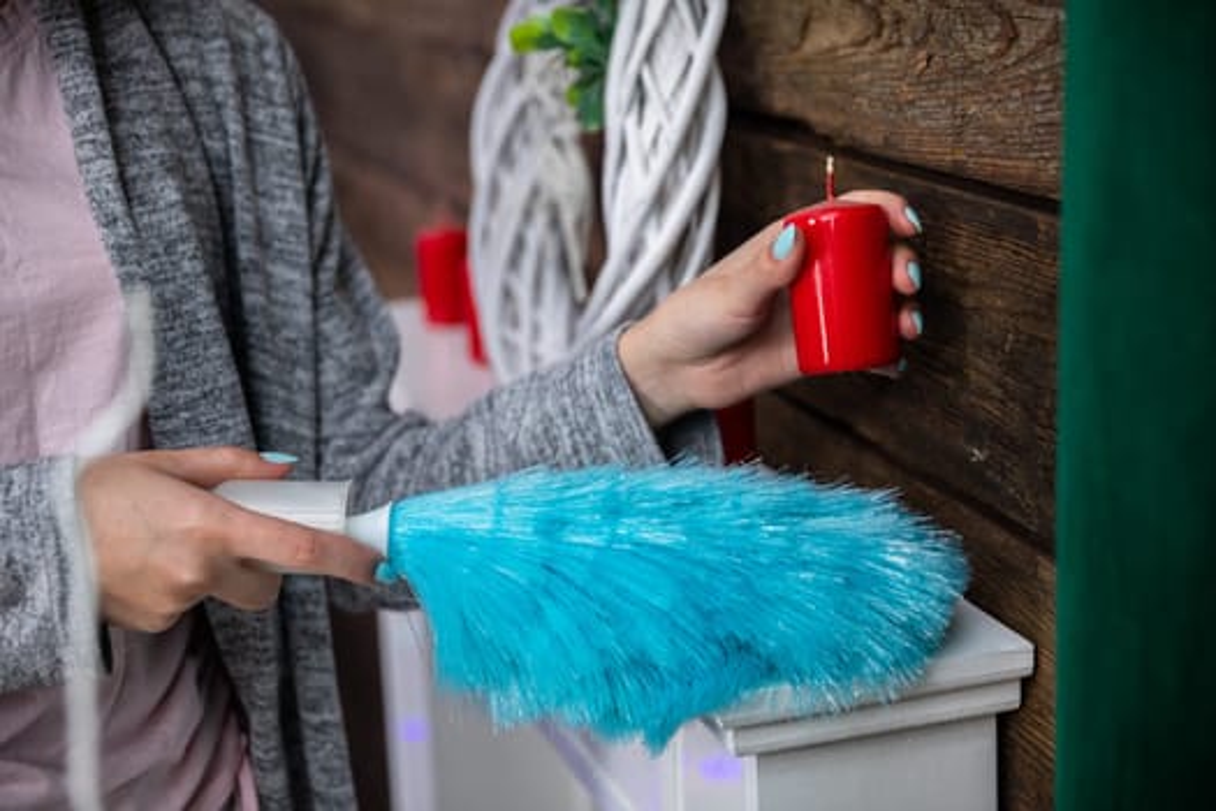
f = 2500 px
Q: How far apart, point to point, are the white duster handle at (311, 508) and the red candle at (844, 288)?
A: 0.31 m
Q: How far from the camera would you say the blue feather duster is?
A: 1.27 m
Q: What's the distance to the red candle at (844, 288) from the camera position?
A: 1.35 m
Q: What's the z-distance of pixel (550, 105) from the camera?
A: 1.84 m
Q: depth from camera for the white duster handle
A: 1.28 m
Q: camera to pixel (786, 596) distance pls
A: 1.28 m
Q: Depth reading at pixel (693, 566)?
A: 1.28 m
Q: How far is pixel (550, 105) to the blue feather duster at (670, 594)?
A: 0.66 m
